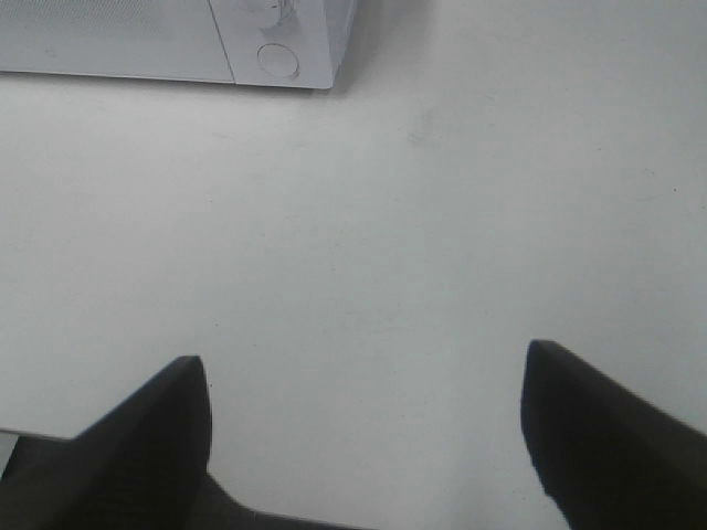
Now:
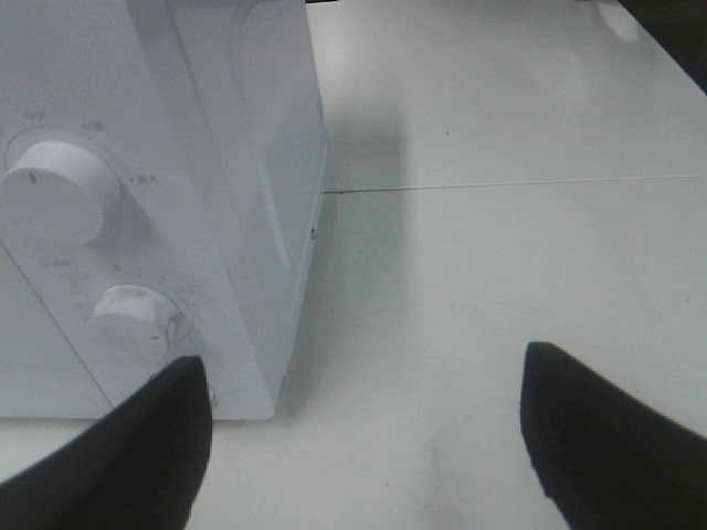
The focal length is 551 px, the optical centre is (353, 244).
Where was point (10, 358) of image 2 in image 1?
[173, 28]
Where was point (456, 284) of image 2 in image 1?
[463, 22]
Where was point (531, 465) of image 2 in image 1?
on the gripper
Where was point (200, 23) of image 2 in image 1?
out of view
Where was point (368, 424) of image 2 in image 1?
[390, 99]
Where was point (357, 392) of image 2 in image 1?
[385, 82]
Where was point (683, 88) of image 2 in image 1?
out of view
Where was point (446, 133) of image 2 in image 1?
out of view
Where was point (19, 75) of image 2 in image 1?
out of view
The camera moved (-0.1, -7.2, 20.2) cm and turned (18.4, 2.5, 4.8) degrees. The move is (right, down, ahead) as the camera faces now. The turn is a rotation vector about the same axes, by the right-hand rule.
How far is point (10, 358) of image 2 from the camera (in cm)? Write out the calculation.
In image 1: (173, 28)
Lens distortion: small
Without the rotation = (173, 28) rotated by (-18.4, -2.5, -4.8) degrees = (149, 229)
Parallax in x = 149 − 10 = 139 px
Pixels from centre = 149 − 353 = -204 px
Depth = (focal length × move right − pixels from centre × move ahead) / parallax = (551 × (-0.1) − (-204) × 20.2) / 139 = (-55.1 − (-4120.8)) / 139 = 4065.7 / 139 = 29.2 cm
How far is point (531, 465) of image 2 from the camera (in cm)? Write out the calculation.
In image 1: it moves with the camera, so can't triangulate
Depth by eye ≈ 11.0 cm
